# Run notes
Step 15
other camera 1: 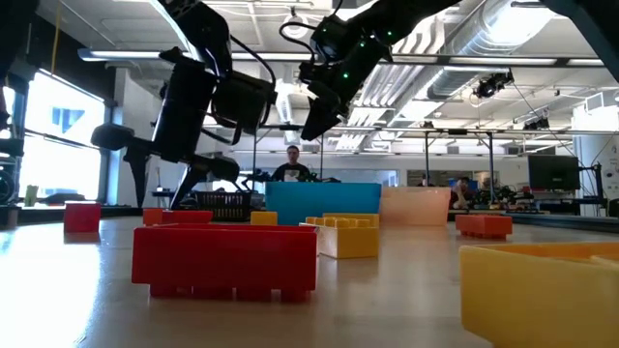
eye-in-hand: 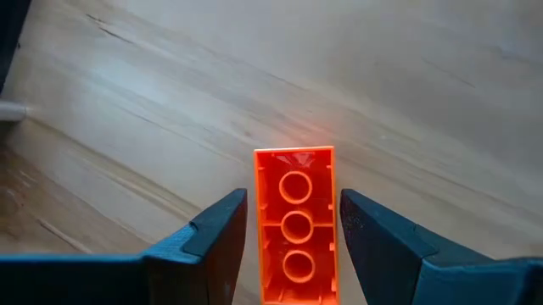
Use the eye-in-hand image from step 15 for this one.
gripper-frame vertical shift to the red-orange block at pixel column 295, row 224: down by 1.2 centimetres
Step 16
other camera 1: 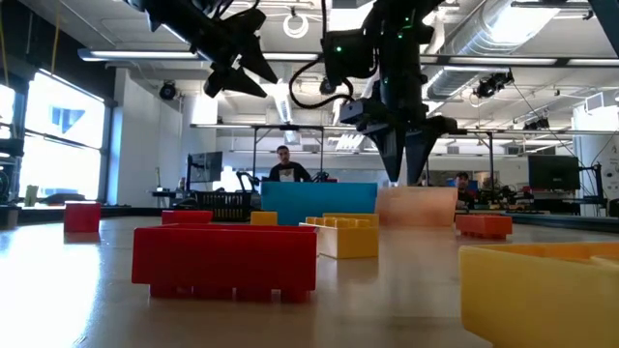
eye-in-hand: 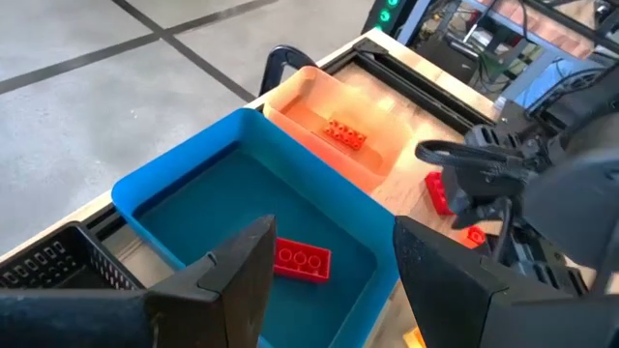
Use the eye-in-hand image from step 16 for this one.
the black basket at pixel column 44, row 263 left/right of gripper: left
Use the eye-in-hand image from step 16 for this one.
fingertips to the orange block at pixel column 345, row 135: 38.7 centimetres
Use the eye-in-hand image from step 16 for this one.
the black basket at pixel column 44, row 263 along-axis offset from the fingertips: 11.8 centimetres
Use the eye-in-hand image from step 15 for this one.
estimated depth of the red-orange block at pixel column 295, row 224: 11.7 centimetres
